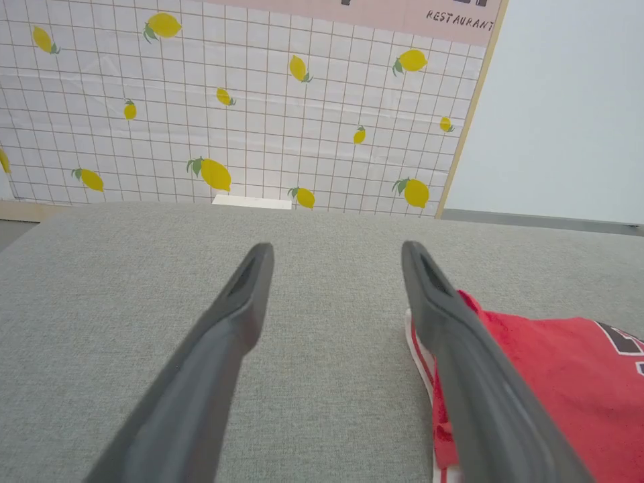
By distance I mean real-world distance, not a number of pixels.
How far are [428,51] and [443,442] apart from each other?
77.7 centimetres

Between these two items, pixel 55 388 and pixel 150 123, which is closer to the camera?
pixel 55 388

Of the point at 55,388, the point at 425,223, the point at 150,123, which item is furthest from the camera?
the point at 150,123

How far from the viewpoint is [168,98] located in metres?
0.74

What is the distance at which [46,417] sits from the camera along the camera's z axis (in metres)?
0.18

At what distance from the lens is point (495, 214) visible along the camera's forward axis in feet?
3.77

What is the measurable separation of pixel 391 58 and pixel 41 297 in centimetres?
75.3

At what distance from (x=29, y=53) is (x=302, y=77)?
59.0 centimetres

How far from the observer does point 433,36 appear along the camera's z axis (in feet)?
2.31

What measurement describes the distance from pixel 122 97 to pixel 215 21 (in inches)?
10.86

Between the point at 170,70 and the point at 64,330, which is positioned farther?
the point at 170,70

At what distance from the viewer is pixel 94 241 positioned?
327 millimetres

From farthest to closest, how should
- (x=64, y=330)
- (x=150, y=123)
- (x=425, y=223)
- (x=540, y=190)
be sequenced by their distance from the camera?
(x=540, y=190), (x=150, y=123), (x=425, y=223), (x=64, y=330)

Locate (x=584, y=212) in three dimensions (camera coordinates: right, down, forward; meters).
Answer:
(0.955, -0.106, 1.171)

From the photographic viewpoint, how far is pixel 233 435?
186mm

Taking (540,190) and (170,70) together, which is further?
(540,190)

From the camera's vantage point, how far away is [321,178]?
34.00 inches

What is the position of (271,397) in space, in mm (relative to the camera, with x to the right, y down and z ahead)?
(-32, 96, 206)

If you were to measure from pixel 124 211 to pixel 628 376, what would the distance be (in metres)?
0.47

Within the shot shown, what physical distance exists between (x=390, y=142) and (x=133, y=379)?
758mm

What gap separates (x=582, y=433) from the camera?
0.17 metres

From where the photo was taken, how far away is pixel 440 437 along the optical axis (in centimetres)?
18.6

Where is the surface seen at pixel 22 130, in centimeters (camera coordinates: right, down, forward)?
(-71.4, -26.4, 75.0)
